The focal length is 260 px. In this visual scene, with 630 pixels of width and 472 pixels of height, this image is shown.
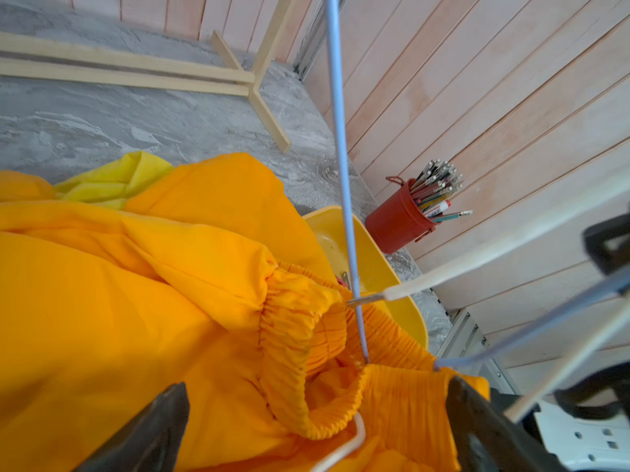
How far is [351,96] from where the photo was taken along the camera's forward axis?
67.1 centimetres

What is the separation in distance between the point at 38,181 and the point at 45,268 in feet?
0.262

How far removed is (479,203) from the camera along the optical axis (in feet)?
1.804

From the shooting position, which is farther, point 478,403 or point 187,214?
point 187,214

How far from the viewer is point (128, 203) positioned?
166 millimetres

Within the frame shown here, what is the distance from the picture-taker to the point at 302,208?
0.462 metres

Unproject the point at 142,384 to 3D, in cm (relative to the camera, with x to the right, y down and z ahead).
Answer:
(-7.2, 5.8, 11.0)

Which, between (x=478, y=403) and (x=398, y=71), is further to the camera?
(x=398, y=71)

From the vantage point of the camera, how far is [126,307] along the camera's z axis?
113 millimetres

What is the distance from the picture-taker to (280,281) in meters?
0.139

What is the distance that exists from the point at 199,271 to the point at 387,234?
1.409 feet

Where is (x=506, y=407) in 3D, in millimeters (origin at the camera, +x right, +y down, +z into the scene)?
(255, 213, 345)

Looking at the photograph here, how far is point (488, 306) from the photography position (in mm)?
584

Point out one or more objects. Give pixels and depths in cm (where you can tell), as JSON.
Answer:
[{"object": "orange shorts", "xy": [107, 307], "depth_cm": 11.0}, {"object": "yellow bowl", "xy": [382, 264], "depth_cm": 41.9}, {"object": "tilted pale-blue wire hanger", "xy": [340, 122]}, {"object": "desk", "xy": [67, 119], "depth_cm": 30.9}]

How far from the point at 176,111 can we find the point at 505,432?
1.574ft

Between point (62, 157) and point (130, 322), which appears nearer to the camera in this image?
point (130, 322)

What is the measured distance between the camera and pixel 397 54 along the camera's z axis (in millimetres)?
582

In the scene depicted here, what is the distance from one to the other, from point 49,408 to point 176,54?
1.751 ft
